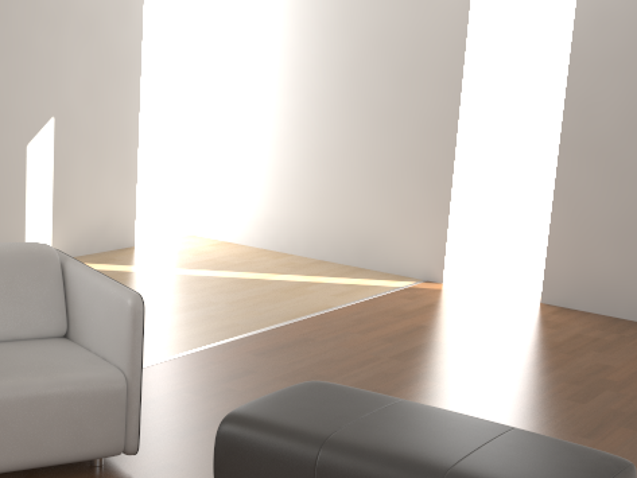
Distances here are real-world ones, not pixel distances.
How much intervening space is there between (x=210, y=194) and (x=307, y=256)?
0.95 m

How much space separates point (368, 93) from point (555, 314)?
201cm

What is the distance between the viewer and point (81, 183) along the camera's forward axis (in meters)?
7.96

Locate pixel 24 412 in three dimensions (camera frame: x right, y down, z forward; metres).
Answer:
(-1.00, 0.59, 4.06)

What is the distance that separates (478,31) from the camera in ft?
25.8

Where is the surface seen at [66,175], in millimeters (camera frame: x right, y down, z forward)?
(-1640, -409, 7836)

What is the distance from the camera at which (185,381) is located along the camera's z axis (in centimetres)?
545

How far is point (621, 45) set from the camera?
7208 millimetres

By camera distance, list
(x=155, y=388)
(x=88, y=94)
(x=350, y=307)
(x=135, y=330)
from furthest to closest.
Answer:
(x=88, y=94), (x=350, y=307), (x=155, y=388), (x=135, y=330)

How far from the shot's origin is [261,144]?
8691 millimetres

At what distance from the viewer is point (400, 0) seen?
796 cm

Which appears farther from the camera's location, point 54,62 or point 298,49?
point 298,49

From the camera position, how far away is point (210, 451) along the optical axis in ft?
15.1

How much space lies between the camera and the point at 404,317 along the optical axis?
701 cm

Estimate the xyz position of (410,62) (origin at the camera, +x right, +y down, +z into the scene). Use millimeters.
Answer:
(607, -1164, 7979)

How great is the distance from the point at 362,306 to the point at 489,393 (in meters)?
1.71

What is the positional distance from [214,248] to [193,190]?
2.07ft

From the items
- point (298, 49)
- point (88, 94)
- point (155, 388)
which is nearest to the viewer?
point (155, 388)

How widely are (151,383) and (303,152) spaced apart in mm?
3411

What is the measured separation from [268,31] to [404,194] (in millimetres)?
1557

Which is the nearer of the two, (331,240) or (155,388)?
(155,388)

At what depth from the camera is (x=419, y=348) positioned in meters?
6.34

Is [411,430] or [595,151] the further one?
[595,151]
